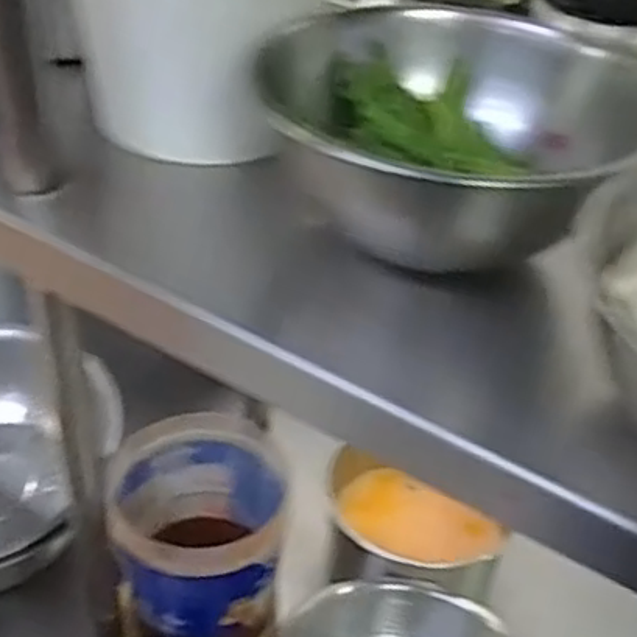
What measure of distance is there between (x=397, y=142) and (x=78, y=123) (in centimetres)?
18.2

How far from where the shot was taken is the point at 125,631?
0.680m

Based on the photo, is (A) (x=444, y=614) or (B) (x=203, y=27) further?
(A) (x=444, y=614)

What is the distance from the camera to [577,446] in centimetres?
42.0

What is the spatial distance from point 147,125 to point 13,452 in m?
0.493

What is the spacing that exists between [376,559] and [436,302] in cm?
41.8

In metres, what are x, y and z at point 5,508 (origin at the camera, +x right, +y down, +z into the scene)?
(-0.282, 0.171, 0.788)

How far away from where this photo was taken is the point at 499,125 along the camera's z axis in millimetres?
431

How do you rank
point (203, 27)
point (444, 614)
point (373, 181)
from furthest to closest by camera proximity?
point (444, 614) → point (203, 27) → point (373, 181)

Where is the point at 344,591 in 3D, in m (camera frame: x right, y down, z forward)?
(0.020, 0.210, 0.669)

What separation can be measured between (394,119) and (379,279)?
75 millimetres

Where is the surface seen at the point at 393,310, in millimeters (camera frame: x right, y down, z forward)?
(36, -3, 426)

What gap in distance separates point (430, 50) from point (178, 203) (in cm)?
14.8

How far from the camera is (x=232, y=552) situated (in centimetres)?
63.0

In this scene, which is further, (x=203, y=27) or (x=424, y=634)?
(x=424, y=634)

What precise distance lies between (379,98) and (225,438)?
381 millimetres

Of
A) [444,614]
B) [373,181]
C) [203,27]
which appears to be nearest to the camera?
[373,181]

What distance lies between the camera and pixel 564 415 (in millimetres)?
421

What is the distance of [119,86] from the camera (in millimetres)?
446

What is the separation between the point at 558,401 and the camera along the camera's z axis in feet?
1.378

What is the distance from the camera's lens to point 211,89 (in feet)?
1.460

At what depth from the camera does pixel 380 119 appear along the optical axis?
0.426 m

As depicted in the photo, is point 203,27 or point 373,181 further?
point 203,27
